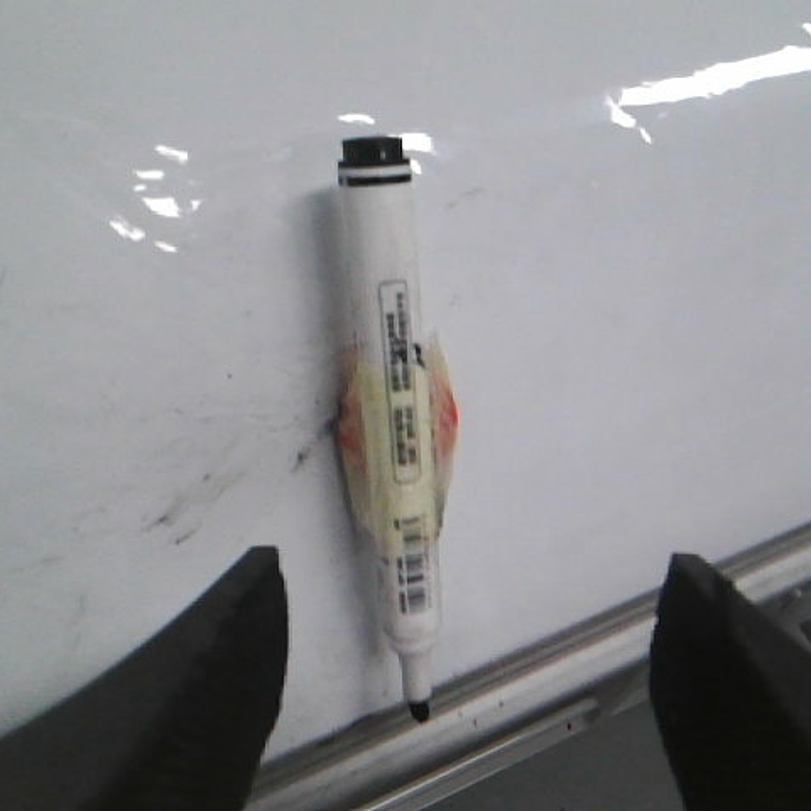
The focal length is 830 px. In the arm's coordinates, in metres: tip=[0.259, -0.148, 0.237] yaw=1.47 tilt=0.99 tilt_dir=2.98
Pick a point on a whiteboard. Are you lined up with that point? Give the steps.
Whiteboard: at (718, 237)
Going straight down, the gripper lands at: (406, 791)
Error right in the picture: about 0.076 m
Error up in the picture: about 0.132 m
Picture right, in the arm's axes = (cos(yaw), sin(yaw)) = (cos(1.47), sin(1.47)) = (0.101, 0.995)
Picture up, in the arm's axes = (-sin(yaw), cos(yaw)) = (-0.995, 0.101)
Move = error right * picture right + error up * picture up = 0.076 * (0.101, 0.995) + 0.132 * (-0.995, 0.101) = (-0.124, 0.089) m
Target = tip + move = (0.259, -0.148) + (-0.124, 0.089) = (0.135, -0.059) m
Distance to move = sqrt((-0.124)^2 + 0.089^2) = 0.153 m
Lined up (within 0.02 m)? 0.153 >= 0.02, so no
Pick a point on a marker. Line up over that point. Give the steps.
Marker: at (399, 414)
Going straight down, the gripper lands at: (406, 791)
Error right in the picture: about -0.012 m
Error up in the picture: about 0.058 m
Picture right, in the arm's axes = (cos(yaw), sin(yaw)) = (cos(1.47), sin(1.47)) = (0.101, 0.995)
Picture up, in the arm's axes = (-sin(yaw), cos(yaw)) = (-0.995, 0.101)
Move = error right * picture right + error up * picture up = -0.012 * (0.101, 0.995) + 0.058 * (-0.995, 0.101) = (-0.059, -0.006) m
Target = tip + move = (0.259, -0.148) + (-0.059, -0.006) = (0.200, -0.154) m
Distance to move = sqrt((-0.059)^2 + (-0.006)^2) = 0.059 m
Lined up before the move (within 0.02 m)? 0.059 >= 0.02, so no
